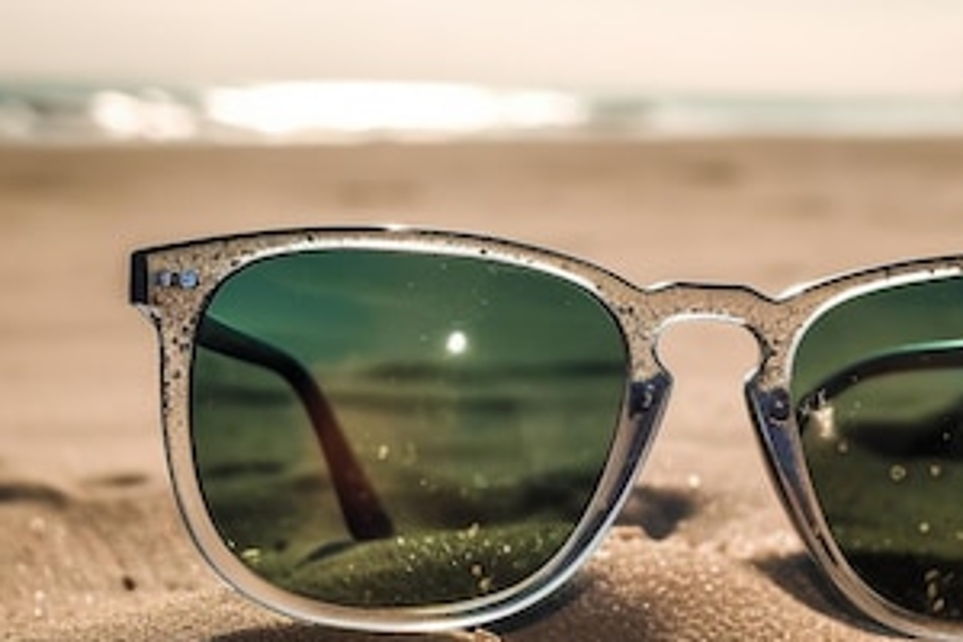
Width-wise, the green tinted lens at 402,422 comes in at 0.05 m.
